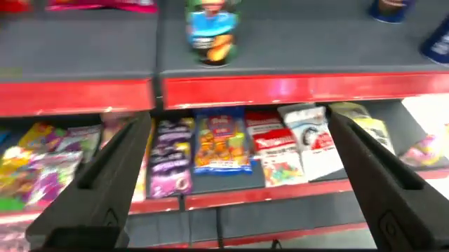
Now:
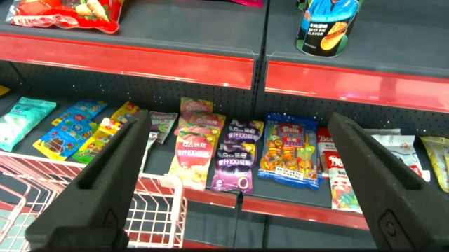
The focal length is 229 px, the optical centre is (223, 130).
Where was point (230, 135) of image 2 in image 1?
[161, 138]
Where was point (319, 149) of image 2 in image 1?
[248, 134]
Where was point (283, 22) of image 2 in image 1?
[177, 30]
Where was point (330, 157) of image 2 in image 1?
[257, 140]
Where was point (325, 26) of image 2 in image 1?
[208, 39]
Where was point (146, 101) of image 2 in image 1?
[61, 117]
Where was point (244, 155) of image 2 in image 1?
[178, 156]
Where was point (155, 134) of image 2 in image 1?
[78, 154]
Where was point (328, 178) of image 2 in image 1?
[259, 160]
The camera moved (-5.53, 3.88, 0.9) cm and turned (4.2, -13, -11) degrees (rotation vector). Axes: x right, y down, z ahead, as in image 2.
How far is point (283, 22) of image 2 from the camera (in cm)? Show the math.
Match in image 1: (177, 30)
Lens distortion: small
Without the rotation = (177, 30) rotated by (-4.2, 13, 11) degrees = (247, 49)
Shift in x = 247 - 283 = -36 px
Pixels from centre = 247 - 223 = 24 px
Depth = (focal length · move right - pixels from centre · move ahead) / shift = (229 · (-5.53) - 24 · 0.9) / (-36) = (-1266.37 - 21.6) / (-36) = -1287.97 / (-36) = 35.8 cm
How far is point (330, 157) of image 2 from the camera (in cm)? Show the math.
Match in image 1: (257, 140)
Lens distortion: small
Without the rotation = (257, 140) rotated by (-4.2, 13, 11) degrees = (309, 170)
Shift in x = 309 - 330 = -21 px
Pixels from centre = 309 - 223 = 86 px
Depth = (focal length · move right - pixels from centre · move ahead) / shift = (229 · (-5.53) - 86 · 0.9) / (-21) = (-1266.37 - 77.4) / (-21) = -1343.77 / (-21) = 64.0 cm
